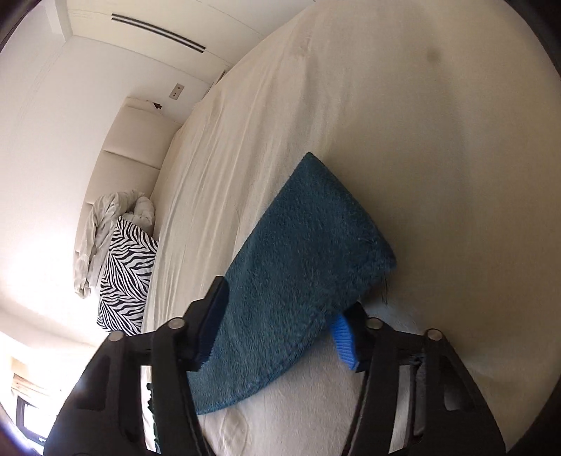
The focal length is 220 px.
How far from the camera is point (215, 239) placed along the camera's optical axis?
0.812ft

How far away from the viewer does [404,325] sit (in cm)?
8.4

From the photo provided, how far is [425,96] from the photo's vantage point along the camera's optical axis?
100mm

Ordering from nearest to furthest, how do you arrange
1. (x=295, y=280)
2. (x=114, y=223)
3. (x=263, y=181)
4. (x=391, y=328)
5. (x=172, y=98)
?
(x=391, y=328), (x=295, y=280), (x=263, y=181), (x=114, y=223), (x=172, y=98)

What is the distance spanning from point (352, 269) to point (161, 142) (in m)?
1.863

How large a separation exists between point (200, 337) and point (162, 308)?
0.419 meters

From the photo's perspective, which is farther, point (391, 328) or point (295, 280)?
point (295, 280)

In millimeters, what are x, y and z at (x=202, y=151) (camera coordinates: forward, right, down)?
(440, -160, -164)

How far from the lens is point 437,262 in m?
0.081

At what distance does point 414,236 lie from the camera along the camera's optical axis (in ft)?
0.311

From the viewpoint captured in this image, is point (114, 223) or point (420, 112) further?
point (114, 223)

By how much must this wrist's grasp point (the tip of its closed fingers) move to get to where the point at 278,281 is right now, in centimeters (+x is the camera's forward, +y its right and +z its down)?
(0.1, 0.1, -0.2)

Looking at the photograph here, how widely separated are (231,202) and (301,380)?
7.45 inches

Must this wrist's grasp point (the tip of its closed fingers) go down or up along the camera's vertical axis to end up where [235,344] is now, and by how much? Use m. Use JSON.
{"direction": "down", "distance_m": 0.057}

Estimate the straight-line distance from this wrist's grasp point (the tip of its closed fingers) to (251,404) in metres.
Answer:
0.120

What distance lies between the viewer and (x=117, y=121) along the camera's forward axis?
1.290m

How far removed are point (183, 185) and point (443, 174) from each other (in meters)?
0.521

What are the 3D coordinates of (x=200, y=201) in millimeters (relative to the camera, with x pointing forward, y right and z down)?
(339, -122, -39)

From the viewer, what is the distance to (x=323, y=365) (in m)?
0.108

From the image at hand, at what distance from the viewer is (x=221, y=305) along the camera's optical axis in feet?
0.320

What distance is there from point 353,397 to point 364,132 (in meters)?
0.172

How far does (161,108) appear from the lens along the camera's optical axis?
1.564m

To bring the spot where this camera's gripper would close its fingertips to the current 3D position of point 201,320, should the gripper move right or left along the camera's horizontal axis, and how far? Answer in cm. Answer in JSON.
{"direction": "left", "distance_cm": 3.1}

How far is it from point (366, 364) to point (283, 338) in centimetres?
6.4

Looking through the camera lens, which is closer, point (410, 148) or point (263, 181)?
point (410, 148)

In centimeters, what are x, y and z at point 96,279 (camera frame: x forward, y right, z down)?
(74.1, -84.7, 25.8)

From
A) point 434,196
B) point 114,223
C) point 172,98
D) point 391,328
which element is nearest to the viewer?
point 391,328
